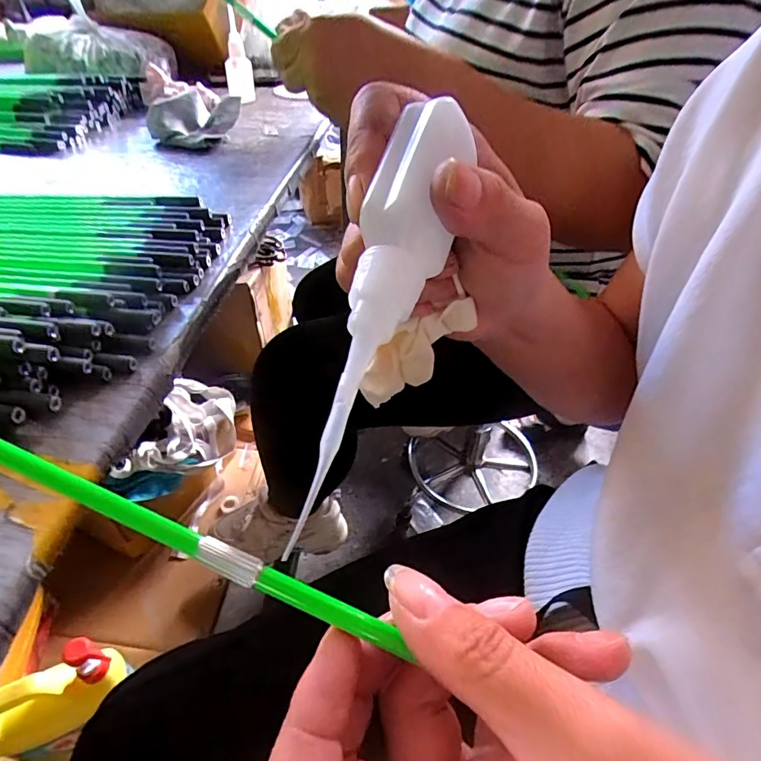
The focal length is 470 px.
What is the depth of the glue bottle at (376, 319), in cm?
14.3
